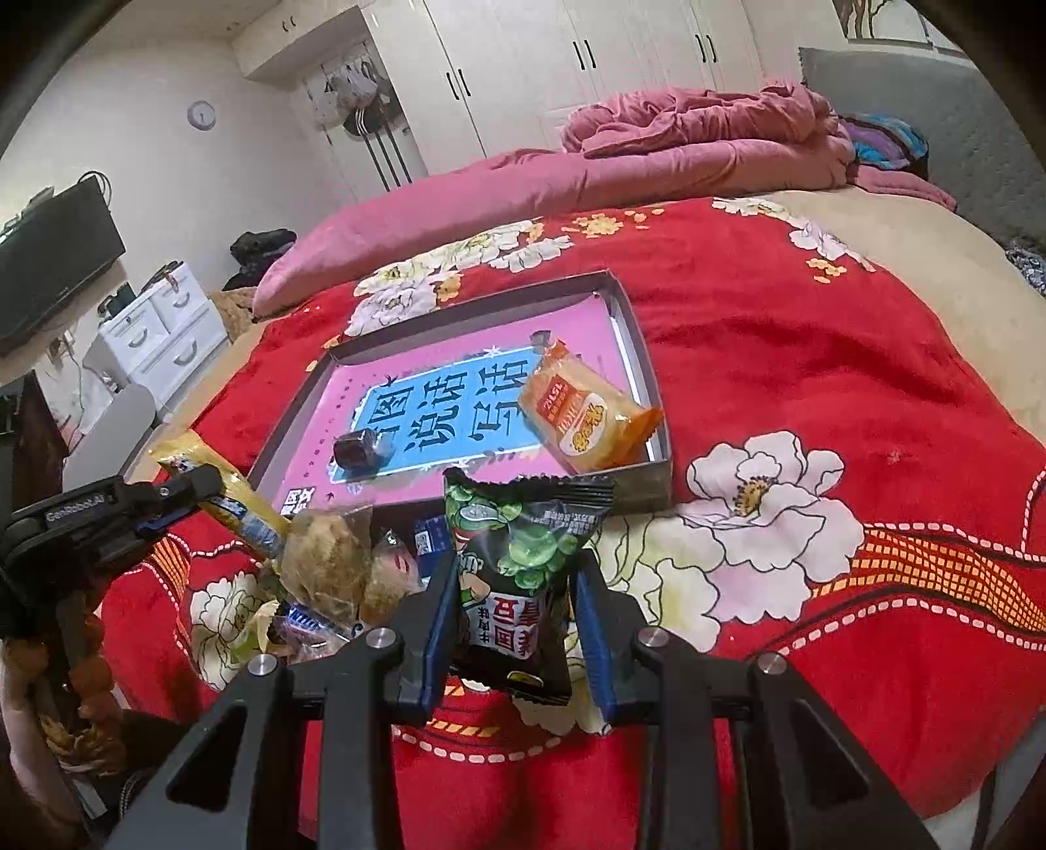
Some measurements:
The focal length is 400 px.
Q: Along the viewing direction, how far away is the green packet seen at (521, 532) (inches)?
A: Its depth is about 4.3 in.
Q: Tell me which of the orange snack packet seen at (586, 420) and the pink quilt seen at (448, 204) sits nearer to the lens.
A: I'd say the orange snack packet.
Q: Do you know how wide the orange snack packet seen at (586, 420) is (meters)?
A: About 0.048 m across.
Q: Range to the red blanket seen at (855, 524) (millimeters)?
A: I'd estimate 136 mm.
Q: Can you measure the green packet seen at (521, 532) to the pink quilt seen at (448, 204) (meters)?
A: About 0.714 m apart.
